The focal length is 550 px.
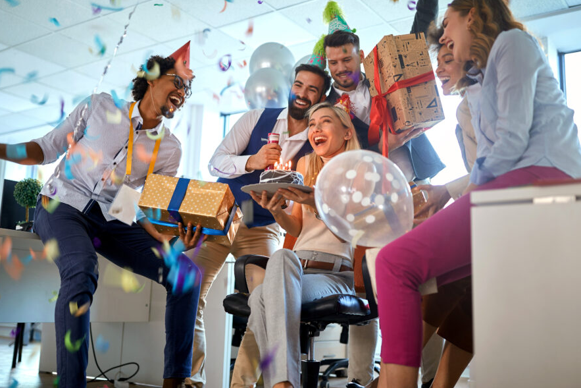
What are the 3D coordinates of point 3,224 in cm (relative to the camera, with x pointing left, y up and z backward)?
(143, -15, -277)

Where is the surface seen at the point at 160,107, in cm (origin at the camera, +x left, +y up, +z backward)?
(50, 34, -214)

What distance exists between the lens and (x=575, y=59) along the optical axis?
4.55m

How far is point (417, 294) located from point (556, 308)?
1.27 feet

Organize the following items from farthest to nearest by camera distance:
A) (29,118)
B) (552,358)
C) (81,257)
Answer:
(29,118)
(81,257)
(552,358)

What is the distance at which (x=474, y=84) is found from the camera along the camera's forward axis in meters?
1.38

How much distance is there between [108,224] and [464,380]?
8.22 feet

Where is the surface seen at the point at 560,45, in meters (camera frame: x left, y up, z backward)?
(-2.17, 1.20, -4.43)

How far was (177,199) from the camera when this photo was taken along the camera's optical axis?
69.8 inches

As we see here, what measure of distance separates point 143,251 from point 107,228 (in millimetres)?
148

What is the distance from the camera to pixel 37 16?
4316mm

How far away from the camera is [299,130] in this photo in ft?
7.51

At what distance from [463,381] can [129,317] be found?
6.63 feet

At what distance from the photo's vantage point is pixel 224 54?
16.3ft

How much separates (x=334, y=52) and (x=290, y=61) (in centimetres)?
99

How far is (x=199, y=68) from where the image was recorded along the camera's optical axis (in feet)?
17.7

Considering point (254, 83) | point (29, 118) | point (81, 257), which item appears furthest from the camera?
point (29, 118)

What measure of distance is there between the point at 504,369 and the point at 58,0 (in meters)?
4.18

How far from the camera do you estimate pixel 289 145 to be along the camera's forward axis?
2.27 meters

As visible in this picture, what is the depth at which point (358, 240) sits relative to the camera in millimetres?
1350

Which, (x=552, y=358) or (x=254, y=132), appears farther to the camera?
(x=254, y=132)

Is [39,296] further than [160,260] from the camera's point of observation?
Yes

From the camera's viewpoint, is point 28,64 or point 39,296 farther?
point 28,64
